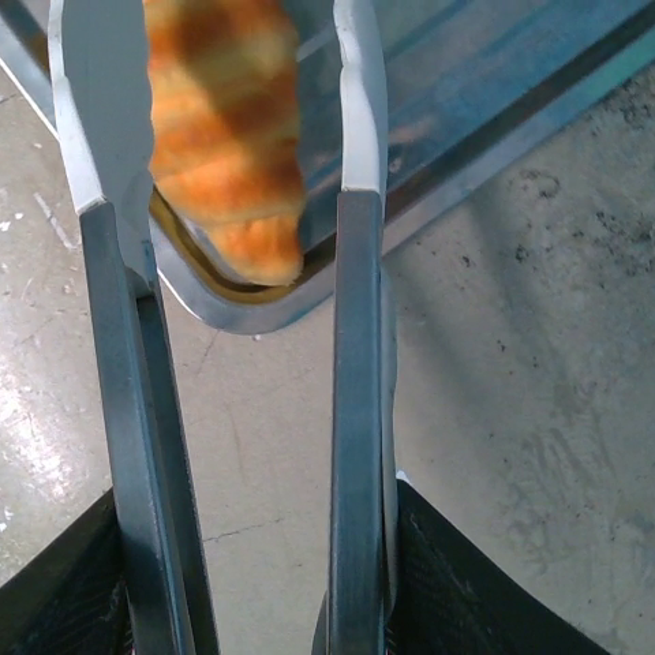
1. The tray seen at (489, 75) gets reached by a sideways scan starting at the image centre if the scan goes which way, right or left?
right
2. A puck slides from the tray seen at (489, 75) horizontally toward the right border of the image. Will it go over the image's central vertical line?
no
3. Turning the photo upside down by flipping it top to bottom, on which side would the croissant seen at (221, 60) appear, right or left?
left
